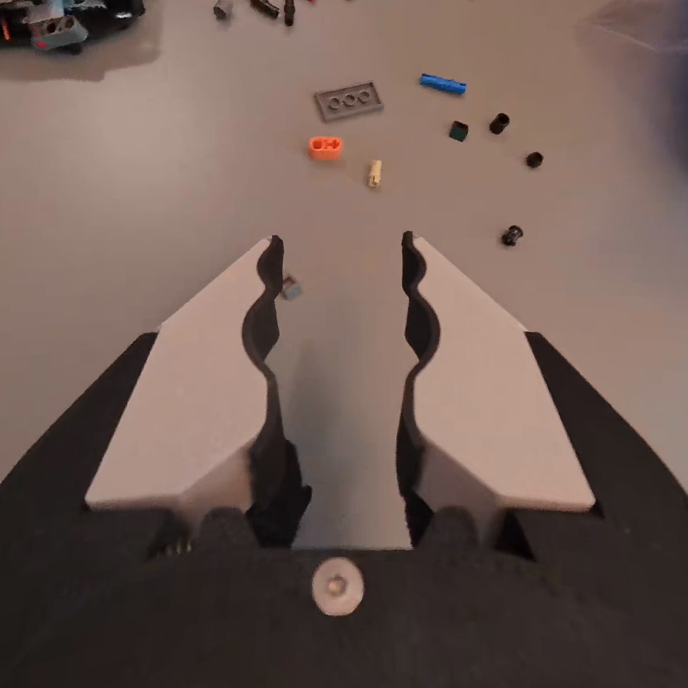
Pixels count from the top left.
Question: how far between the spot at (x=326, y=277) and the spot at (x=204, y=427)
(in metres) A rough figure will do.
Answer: 0.13 metres

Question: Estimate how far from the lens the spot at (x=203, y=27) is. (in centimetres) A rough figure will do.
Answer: 20 centimetres

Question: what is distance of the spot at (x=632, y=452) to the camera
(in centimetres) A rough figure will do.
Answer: 7 centimetres

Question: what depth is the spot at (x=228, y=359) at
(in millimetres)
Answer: 86 millimetres

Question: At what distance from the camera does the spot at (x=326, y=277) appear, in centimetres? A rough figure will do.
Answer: 20 centimetres

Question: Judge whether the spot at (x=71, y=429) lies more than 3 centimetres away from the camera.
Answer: Yes

